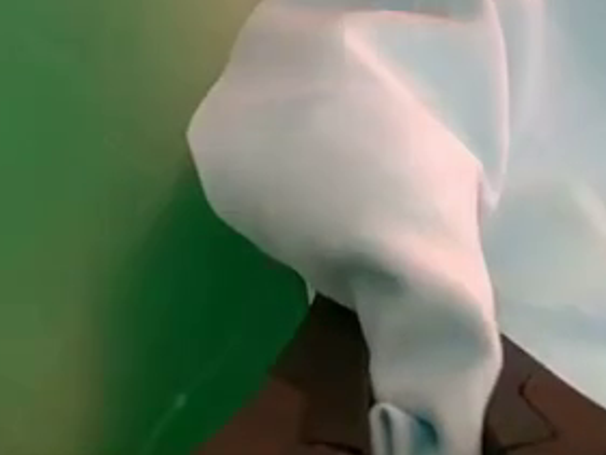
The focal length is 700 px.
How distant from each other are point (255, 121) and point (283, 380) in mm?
52

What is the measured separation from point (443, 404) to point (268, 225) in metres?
0.042

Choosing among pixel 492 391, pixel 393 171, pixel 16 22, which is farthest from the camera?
pixel 16 22

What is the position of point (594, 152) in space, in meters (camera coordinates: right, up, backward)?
(0.078, 0.020, -0.186)

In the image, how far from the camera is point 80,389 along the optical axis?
121mm

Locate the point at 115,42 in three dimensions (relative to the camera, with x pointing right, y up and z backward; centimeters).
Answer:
(-4.1, 4.1, -15.3)

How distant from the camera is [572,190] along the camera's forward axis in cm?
17.7

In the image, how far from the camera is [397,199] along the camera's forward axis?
9.7 centimetres

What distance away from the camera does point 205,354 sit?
5.25 inches

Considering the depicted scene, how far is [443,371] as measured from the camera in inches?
3.02

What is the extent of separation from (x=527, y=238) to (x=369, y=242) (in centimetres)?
9.0

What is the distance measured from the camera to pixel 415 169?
0.102m

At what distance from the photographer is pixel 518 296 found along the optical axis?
0.164 meters

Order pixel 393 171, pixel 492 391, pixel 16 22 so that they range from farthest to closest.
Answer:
pixel 16 22
pixel 393 171
pixel 492 391

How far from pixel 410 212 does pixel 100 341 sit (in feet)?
0.207

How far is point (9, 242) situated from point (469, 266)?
0.082 metres

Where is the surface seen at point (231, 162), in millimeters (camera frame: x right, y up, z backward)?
(-11, 10, -111)

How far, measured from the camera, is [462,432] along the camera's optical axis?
7.0cm

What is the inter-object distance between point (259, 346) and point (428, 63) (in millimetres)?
64

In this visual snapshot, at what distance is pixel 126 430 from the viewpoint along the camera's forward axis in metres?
0.121

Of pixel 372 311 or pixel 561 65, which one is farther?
pixel 561 65

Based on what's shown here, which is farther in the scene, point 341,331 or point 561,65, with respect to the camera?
point 561,65
